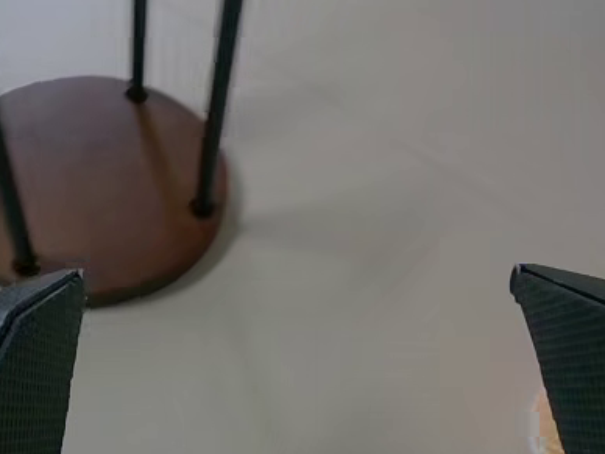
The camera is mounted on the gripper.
* **distance camera to the holder located at <86, 189> (cm):** 20.9
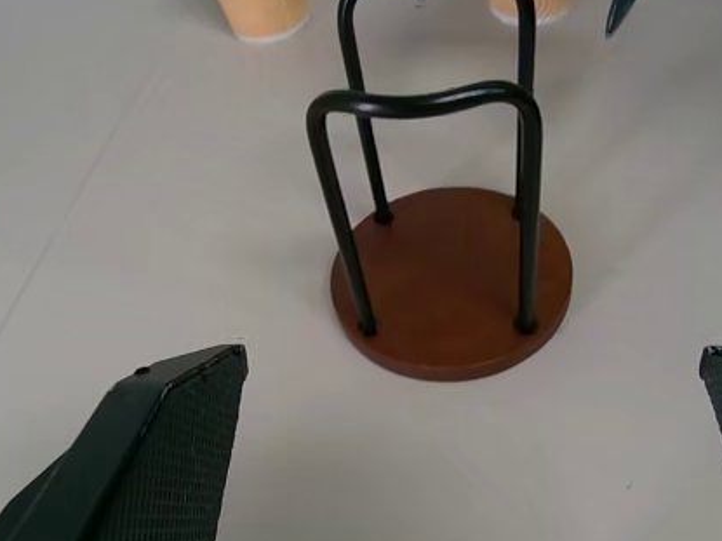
* **distance camera to the holder located at <449, 279> (cm):** 27.8
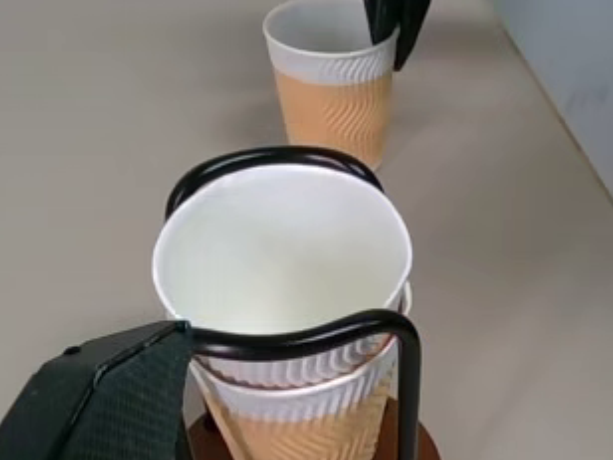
* **distance camera to the surface at <371, 188> (cm):** 23.6
